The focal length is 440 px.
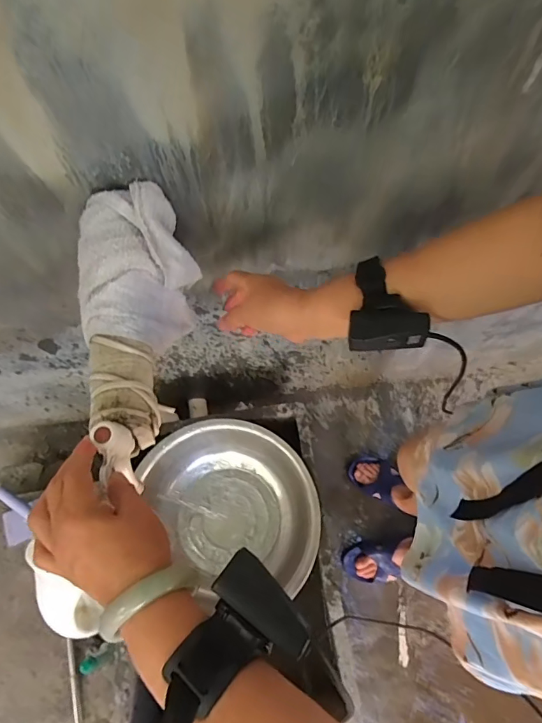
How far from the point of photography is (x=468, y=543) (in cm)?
57.8

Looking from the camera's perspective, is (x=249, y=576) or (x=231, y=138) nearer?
(x=249, y=576)

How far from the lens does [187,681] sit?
0.824 ft

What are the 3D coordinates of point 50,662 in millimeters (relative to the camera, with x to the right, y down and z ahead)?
(-500, 682, 992)

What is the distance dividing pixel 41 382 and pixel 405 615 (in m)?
1.150

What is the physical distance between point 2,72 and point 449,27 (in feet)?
1.248

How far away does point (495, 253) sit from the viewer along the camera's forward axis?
1.181ft

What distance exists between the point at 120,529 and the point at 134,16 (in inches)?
15.19

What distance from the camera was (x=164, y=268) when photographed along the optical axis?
0.484 m

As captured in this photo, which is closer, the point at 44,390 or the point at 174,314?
the point at 174,314

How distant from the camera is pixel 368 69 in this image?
401mm

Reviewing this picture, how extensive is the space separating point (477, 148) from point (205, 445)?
2.600 ft

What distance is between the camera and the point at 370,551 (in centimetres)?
123.2

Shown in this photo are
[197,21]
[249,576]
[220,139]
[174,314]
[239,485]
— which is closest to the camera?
[249,576]

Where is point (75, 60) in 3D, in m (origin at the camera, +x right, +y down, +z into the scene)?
(-0.160, -0.247, 0.360)

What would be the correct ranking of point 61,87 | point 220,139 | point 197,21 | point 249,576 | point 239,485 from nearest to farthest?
point 249,576 → point 197,21 → point 61,87 → point 220,139 → point 239,485

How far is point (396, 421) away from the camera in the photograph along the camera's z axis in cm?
135.9

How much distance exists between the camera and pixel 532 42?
39.8cm

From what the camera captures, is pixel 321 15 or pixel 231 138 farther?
pixel 231 138

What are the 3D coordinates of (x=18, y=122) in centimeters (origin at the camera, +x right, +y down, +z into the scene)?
(-23.3, -22.2, 40.6)

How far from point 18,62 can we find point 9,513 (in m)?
1.073

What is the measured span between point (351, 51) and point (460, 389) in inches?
47.42

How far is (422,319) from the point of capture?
38.9cm
